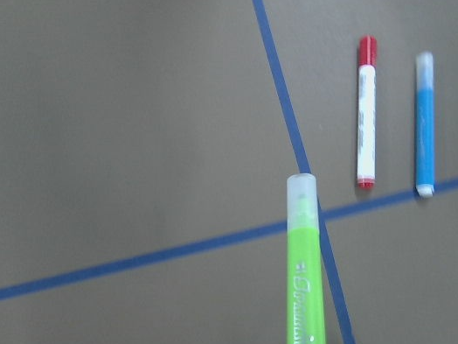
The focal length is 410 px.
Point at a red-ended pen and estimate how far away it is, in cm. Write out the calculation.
Position in the image: (367, 54)
Opposite edges: (365, 188), (367, 36)
Size in the image = √((367 - 365)² + (188 - 36)²) = 152 px
Actual size ≈ 14.6 cm
Distance = focal length × actual size / size in the image = 410 × 14.6 / 152 = 39.4 cm
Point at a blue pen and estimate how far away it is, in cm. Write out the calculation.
Position in the image: (425, 64)
Opposite edges: (424, 52), (424, 197)
Size in the image = 197 - 52 = 145 px
Actual size ≈ 14.2 cm
Distance = focal length × actual size / size in the image = 410 × 14.2 / 145 = 40.2 cm
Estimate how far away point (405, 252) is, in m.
0.376
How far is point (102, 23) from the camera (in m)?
0.399
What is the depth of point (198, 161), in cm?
38.3
